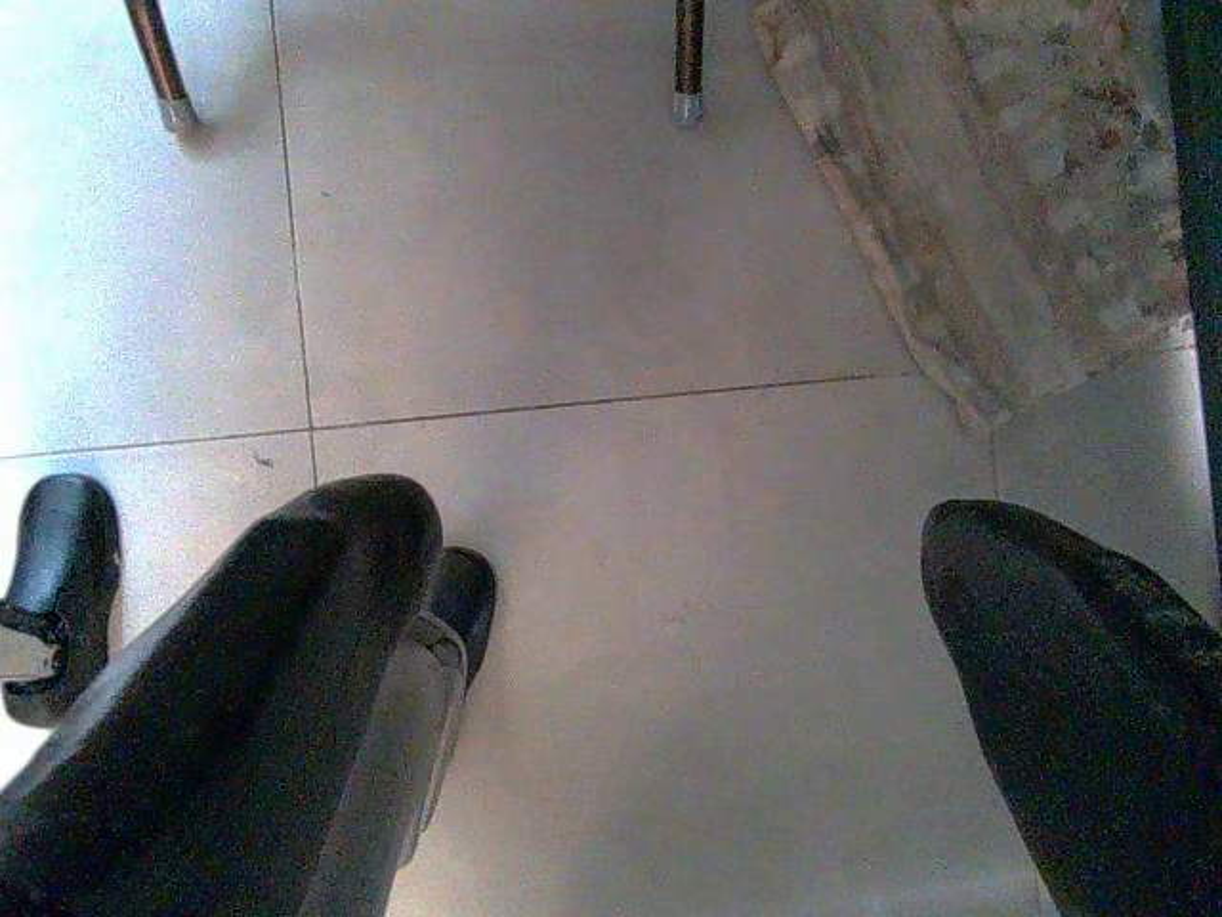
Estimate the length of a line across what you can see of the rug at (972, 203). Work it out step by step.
True size ≈ 29.9 cm
Opposite edges: (844, 217), (1176, 181)
Apparent size = √((1176 - 844)² + (217 - 181)²) = 334 px
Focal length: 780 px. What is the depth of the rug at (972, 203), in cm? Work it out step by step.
Distance from the camera = focal length · true size / apparent size = 780 · 29.9 / 334 = 69.8 cm
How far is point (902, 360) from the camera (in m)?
0.667
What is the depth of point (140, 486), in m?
0.607
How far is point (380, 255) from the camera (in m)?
0.617
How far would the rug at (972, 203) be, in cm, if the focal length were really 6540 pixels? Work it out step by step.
Distance from the camera = focal length · true size / apparent size = 6540 · 29.9 / 334 = 585.5 cm
